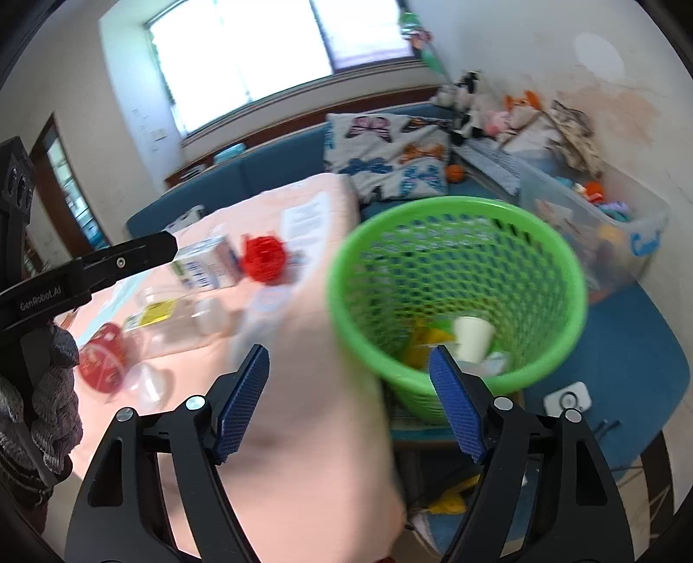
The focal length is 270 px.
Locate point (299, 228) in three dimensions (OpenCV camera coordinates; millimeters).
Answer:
(-81, -82, 425)

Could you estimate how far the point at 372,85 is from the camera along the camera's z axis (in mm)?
1574

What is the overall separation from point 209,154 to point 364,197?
116.2cm

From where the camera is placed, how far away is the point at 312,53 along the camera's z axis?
4.799 feet

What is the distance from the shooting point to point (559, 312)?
0.674ft

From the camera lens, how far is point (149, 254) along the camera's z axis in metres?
0.115

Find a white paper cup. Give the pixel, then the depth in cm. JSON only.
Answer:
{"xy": [472, 334], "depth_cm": 37.6}

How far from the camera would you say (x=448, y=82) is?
3.917 ft

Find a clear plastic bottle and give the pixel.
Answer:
[178,320]

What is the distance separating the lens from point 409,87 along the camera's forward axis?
1565 mm

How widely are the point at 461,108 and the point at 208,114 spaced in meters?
1.927

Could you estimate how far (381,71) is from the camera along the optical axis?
1505 millimetres

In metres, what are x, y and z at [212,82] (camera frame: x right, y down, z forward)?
(-1.111, -1.597, 1.511)

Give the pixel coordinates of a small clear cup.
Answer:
(149, 384)

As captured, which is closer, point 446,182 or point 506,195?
point 506,195

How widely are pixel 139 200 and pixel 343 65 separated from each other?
1819mm

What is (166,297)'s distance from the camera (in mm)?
273

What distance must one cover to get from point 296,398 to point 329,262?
0.176 m

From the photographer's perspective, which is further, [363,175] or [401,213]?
[363,175]
